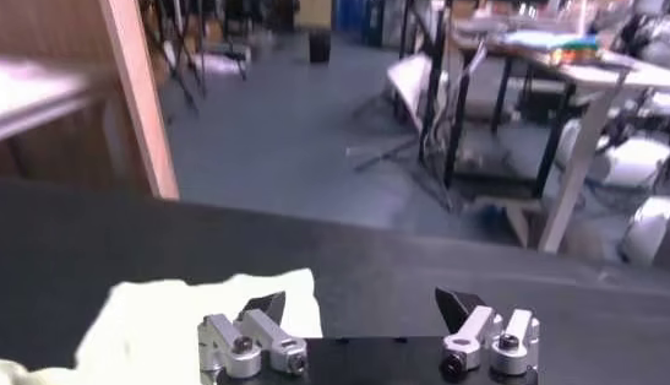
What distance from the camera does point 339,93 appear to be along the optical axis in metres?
3.779

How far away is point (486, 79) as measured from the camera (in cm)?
384.6

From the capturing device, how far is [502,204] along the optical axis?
6.572ft

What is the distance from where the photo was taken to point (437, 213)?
195.7 cm

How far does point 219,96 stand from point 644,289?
3.609 meters

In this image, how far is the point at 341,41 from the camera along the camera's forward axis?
6.370 m

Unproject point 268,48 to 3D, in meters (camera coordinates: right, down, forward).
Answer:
(-0.896, -1.947, 5.537)

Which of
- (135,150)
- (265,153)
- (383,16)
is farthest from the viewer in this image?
(383,16)

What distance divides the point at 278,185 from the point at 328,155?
48.9 cm

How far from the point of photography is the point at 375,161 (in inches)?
91.97

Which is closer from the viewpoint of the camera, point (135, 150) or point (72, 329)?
point (72, 329)

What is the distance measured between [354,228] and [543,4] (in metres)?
3.528

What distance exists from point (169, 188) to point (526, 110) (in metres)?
3.189

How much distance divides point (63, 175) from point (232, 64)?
3.384m

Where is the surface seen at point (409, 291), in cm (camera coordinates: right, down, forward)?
(6.4, 8.5, 34.3)

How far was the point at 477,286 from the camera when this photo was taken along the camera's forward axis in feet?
1.149

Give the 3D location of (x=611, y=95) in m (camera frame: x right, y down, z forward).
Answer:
(0.856, -0.300, 1.228)

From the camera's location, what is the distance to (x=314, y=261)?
0.372 metres

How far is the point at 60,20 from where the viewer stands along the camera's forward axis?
3.991ft

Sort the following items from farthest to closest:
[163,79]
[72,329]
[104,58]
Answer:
1. [163,79]
2. [104,58]
3. [72,329]

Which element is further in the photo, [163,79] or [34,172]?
[163,79]

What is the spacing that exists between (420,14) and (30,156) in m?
2.884

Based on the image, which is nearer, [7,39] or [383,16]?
[7,39]
